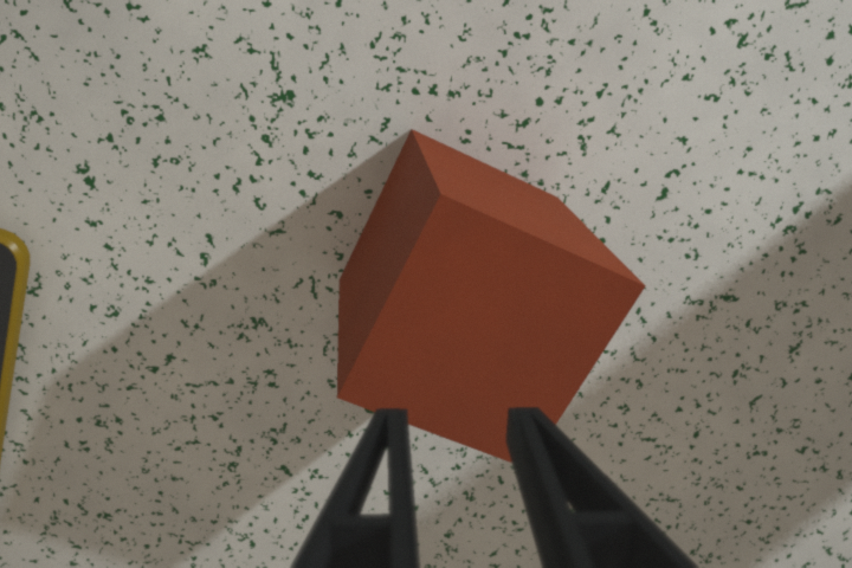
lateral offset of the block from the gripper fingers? 1.4 cm right
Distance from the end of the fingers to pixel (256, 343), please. 18.8 cm
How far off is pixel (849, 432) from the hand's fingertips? 28.2 cm
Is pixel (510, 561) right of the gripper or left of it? Right
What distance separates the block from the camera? 17.7 cm
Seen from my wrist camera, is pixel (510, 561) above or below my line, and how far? 18.5 cm down
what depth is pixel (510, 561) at 31.6 cm
